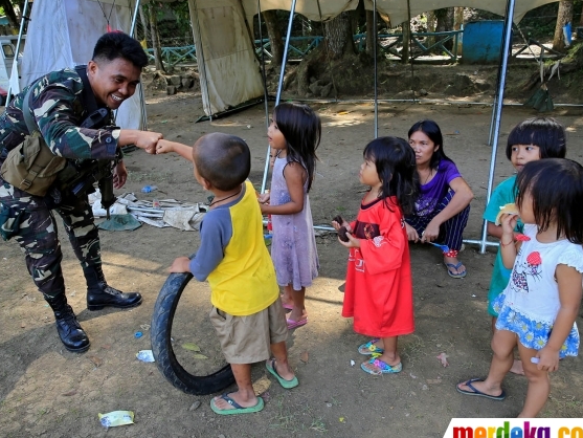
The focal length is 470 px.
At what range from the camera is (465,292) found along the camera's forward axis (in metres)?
3.35

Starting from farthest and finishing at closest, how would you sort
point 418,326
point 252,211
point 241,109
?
point 241,109, point 418,326, point 252,211

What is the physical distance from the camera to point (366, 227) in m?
2.34

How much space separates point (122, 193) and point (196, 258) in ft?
13.6

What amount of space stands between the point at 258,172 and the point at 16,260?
334cm

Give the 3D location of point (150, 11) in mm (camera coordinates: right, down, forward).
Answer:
(-4403, -6468, 14530)

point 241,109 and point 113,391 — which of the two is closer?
point 113,391

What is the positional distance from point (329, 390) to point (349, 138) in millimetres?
6115

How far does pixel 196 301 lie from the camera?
3353 millimetres

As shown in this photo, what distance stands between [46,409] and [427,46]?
57.2 feet

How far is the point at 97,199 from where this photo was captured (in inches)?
208

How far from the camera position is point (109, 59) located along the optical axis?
7.91ft

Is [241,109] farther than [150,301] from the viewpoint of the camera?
Yes

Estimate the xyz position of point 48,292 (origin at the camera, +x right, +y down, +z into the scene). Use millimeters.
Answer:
(-1485, 451, 2816)

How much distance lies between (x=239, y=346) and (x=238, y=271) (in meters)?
0.37

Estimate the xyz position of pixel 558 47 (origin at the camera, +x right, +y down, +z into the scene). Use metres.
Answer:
(8.16, -5.24, 14.75)

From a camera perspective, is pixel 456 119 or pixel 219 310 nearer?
pixel 219 310

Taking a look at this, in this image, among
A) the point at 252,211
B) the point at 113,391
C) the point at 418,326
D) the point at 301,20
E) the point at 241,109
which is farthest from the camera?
the point at 301,20

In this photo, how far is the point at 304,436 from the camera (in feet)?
7.13

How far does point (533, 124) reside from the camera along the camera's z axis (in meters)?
2.40

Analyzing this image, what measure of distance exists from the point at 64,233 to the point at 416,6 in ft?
24.6

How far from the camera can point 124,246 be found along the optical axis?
4.31 m

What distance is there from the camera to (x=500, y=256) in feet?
7.63
